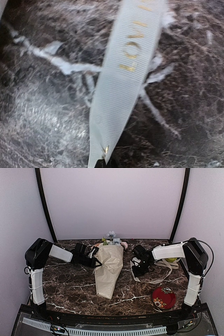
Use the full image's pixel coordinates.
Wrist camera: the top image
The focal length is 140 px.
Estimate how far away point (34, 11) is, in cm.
8.0
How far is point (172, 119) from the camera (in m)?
0.082
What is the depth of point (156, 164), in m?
0.090
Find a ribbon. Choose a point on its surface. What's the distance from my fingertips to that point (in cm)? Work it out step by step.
Where the fingertips would meet: pixel (106, 164), depth ≈ 9.4 cm
Ribbon: pixel (117, 89), depth ≈ 8.3 cm
Forward = object depth − fingertip depth = 8.3 − 9.4 = -1.1 cm
Right of the fingertips ≈ 0.7 cm
Down from the fingertips ≈ -5.5 cm
Distance = √(forward² + right² + down²) = √((-1.1)² + 0.7² + (-5.5)²) = 5.7 cm
